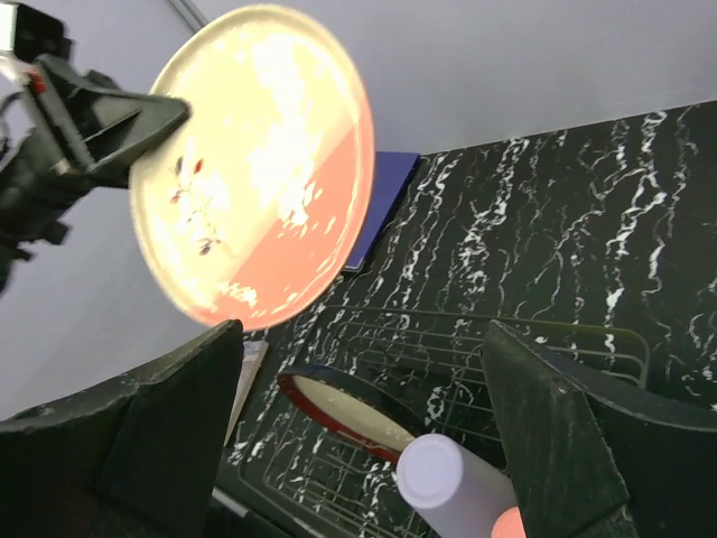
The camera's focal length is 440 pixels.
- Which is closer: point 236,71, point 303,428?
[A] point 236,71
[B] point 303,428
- A
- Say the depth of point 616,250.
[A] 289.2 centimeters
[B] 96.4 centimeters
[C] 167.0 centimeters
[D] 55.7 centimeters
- D
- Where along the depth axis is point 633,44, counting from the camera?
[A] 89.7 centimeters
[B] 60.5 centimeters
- B
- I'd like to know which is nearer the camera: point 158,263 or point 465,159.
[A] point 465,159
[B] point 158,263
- B
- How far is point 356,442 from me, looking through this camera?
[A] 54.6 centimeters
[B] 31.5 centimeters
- A
